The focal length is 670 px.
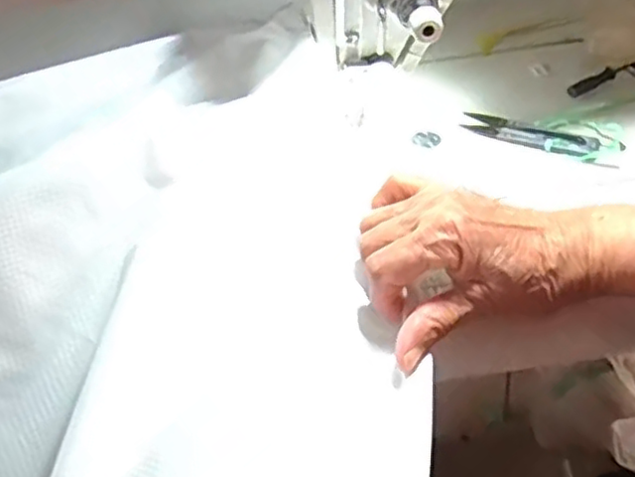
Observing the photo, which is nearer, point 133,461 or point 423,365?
point 133,461

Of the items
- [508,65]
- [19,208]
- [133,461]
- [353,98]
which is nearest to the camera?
[133,461]

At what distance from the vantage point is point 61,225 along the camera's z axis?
0.32 meters

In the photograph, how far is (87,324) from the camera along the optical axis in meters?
0.33

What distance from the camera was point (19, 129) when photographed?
1.526 ft

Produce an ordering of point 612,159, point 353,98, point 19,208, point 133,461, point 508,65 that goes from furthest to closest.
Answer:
point 508,65 → point 353,98 → point 612,159 → point 19,208 → point 133,461

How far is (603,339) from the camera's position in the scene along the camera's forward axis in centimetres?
38.2

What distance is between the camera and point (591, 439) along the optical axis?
56.5 cm

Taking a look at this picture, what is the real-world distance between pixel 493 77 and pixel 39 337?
1.276 ft

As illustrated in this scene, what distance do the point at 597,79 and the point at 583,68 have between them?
16 mm

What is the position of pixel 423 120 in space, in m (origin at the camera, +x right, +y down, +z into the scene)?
(0.080, -0.089, 0.506)

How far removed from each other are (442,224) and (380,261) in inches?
1.42

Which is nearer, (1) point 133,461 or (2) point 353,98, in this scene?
(1) point 133,461

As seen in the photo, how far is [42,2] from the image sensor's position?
87.76 inches

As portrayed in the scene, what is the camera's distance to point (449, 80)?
534mm

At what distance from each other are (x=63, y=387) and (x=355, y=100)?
286mm

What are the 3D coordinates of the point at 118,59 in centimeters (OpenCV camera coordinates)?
(-14.5, -13.1, 48.8)

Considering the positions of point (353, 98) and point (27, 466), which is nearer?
point (27, 466)

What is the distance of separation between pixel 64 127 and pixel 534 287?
339mm

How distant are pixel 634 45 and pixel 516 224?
0.24 meters

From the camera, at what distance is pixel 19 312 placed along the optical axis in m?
0.32

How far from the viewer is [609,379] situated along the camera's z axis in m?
0.53

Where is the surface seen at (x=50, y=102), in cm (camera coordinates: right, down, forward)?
(-18.8, -9.5, 47.2)
